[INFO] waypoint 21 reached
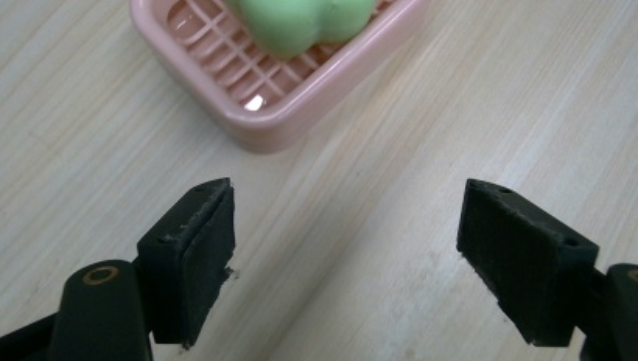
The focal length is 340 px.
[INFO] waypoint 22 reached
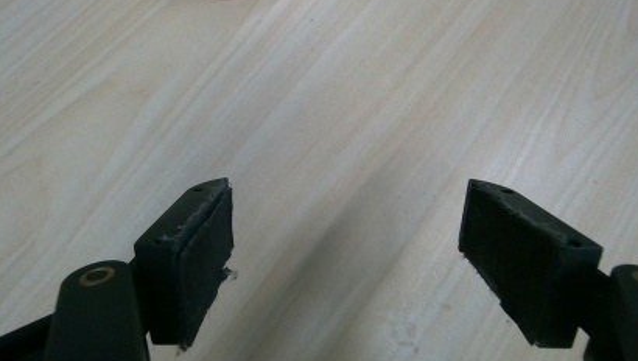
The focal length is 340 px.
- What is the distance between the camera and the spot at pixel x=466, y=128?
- Roughly 15.9 cm
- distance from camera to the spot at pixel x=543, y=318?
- Roughly 6.9 cm
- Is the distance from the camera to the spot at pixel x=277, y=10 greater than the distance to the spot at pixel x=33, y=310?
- Yes
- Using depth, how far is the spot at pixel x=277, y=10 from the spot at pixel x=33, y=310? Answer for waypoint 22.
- Roughly 16.8 cm
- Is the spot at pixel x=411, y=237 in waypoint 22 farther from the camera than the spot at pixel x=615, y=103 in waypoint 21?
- No
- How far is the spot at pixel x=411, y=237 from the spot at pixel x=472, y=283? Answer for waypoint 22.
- Roughly 3.3 cm
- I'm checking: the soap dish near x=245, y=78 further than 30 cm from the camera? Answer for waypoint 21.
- No
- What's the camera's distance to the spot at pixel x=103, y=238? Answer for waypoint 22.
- Roughly 14.0 cm
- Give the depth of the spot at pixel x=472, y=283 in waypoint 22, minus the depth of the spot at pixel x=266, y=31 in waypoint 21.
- 2.2 cm
